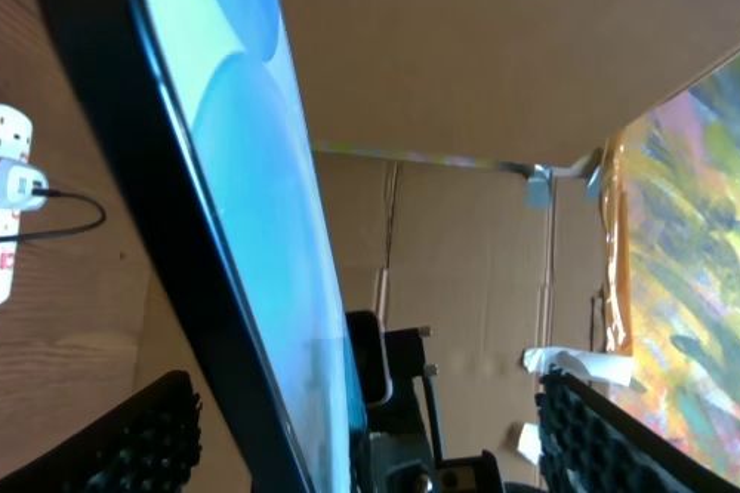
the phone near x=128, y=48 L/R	left
